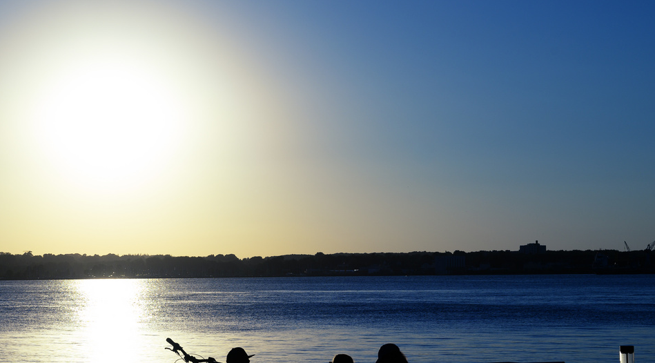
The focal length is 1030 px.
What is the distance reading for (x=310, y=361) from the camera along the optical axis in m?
46.1

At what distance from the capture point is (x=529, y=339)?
63.4 metres

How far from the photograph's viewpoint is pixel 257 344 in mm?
58409

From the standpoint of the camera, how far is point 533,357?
49.9 m

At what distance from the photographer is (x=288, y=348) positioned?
55031 millimetres

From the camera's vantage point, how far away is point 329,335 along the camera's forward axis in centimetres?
6614

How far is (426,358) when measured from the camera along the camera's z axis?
157 ft

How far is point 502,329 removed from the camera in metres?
74.0
